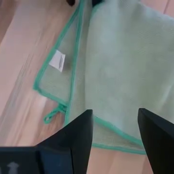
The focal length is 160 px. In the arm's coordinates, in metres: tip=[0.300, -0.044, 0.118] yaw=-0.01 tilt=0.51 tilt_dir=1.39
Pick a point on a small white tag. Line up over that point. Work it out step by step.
Small white tag: at (58, 61)
Going straight down, the gripper lands at: (99, 114)
Error right in the image ≈ -0.063 m
Error up in the image ≈ 0.079 m
Image right, in the arm's axes = (cos(yaw), sin(yaw)) = (cos(-0.01), sin(-0.01)) = (1.000, -0.010)
Image up, in the arm's axes = (-sin(yaw), cos(yaw)) = (0.010, 1.000)
Move = error right × image right + error up × image up = -0.063 × (1.000, -0.010) + 0.079 × (0.010, 1.000) = (-0.062, 0.080) m
Target = tip + move = (0.300, -0.044) + (-0.062, 0.080) = (0.238, 0.036) m
Distance to move = √((-0.062)² + 0.080²) = 0.101 m
Already lined up (within 0.02 m)? 0.101 ≥ 0.02, so no
